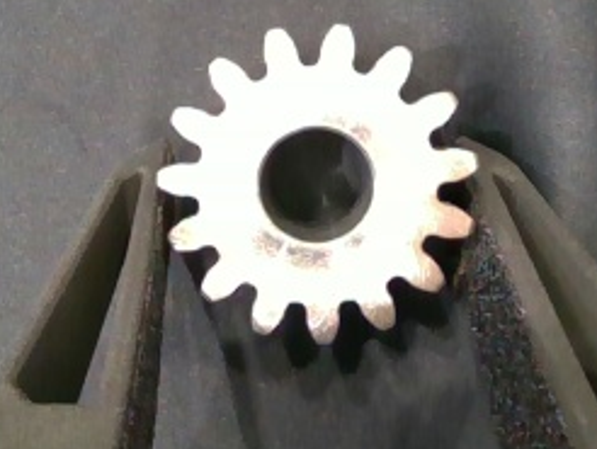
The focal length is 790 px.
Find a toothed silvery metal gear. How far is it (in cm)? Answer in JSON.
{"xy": [319, 175], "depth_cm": 12.1}
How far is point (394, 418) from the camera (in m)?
0.127
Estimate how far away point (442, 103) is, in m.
0.107
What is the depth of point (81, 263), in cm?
9.5
